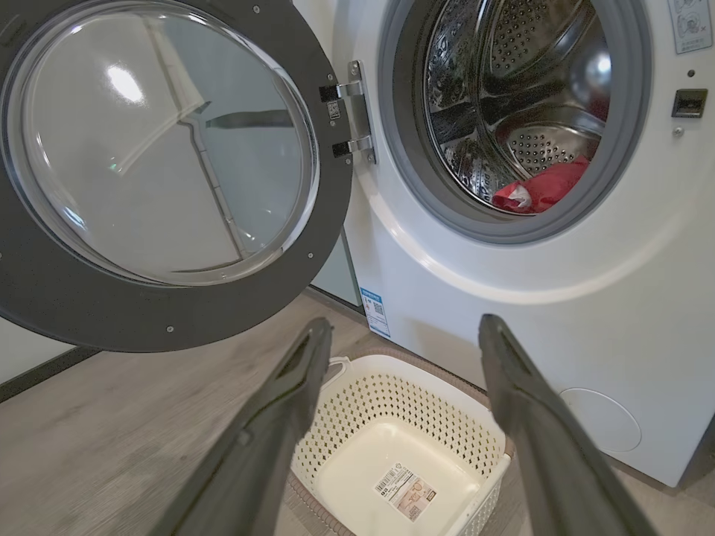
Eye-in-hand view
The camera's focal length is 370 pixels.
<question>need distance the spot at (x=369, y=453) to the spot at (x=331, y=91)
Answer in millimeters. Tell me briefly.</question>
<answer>About 553mm.</answer>
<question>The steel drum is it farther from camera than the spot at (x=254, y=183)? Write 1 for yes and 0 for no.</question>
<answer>1</answer>
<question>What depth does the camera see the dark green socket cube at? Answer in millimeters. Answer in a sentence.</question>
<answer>I can't spot any dark green socket cube.</answer>
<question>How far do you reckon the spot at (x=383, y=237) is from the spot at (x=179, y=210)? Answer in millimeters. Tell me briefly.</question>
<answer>~310mm</answer>
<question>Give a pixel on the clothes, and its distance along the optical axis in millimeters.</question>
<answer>(x=547, y=187), 529mm</answer>
